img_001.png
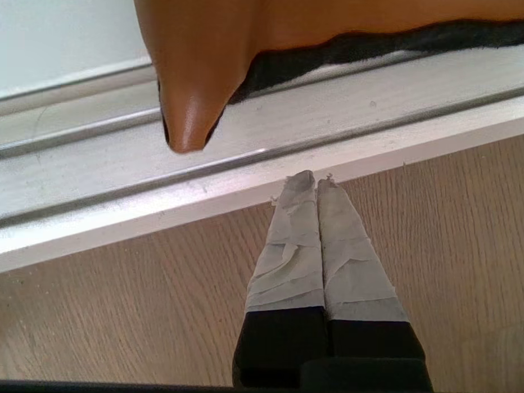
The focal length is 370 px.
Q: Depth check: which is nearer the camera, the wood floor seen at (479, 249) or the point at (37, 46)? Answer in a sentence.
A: It's the point at (37, 46).
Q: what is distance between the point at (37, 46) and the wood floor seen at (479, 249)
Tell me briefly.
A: ~15.8 in
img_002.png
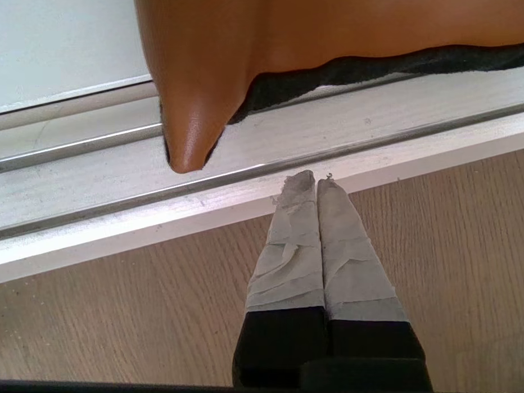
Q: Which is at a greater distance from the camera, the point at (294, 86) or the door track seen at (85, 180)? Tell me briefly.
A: The door track seen at (85, 180), I'd say.
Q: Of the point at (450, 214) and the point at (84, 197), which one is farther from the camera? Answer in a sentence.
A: It would be the point at (450, 214).
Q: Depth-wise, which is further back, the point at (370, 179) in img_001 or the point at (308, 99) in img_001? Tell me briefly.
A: Looks like the point at (370, 179) in img_001.
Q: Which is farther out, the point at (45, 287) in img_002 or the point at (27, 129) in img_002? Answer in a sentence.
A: It would be the point at (45, 287) in img_002.
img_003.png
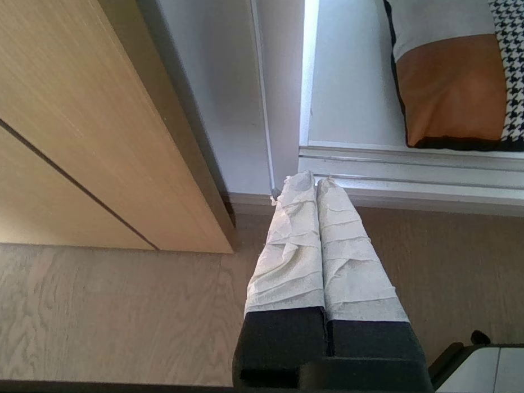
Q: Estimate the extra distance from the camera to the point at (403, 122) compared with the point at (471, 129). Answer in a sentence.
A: That's about 4.5 in.
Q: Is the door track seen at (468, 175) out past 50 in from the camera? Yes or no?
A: No.
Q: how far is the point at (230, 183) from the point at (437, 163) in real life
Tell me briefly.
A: About 16.7 in, straight-line.
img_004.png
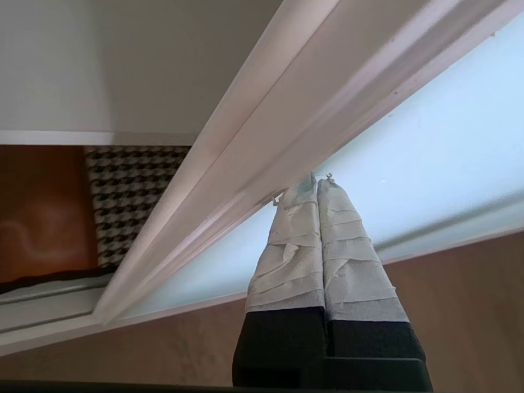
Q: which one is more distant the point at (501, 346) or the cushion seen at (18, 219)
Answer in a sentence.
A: The point at (501, 346) lies farther out.
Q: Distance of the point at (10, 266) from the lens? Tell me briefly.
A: Roughly 19.7 in.
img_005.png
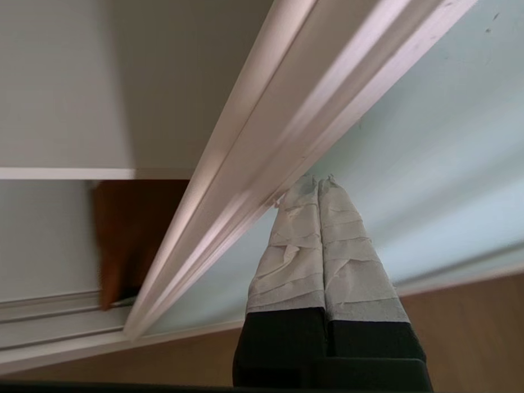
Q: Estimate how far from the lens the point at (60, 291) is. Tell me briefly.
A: 25.4 in from the camera.
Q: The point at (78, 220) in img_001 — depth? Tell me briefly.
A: Approximately 9.4 in.
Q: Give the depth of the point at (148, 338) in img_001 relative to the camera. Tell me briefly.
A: Somewhere near 13.1 in.
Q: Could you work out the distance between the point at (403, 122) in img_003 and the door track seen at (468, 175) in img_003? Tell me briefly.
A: Straight line: 6.8 in.
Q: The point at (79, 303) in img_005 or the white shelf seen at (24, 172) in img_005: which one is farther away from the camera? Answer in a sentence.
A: The farther one is the point at (79, 303) in img_005.
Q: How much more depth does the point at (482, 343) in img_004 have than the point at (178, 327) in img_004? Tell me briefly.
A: by 17.0 in
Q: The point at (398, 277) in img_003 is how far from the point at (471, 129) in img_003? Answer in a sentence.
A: It comes to 12.3 in.
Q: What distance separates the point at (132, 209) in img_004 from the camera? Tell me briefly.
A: Depth: 22.9 in.
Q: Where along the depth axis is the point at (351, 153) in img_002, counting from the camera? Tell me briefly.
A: 10.1 in from the camera.
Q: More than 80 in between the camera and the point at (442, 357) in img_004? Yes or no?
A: No.
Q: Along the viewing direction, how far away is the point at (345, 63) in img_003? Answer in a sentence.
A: I'd say 33.3 in.
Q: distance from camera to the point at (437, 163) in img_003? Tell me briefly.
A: Estimated at 28.9 in.
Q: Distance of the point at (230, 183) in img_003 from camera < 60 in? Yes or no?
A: Yes.
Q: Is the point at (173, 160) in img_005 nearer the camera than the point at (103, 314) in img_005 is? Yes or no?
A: Yes.
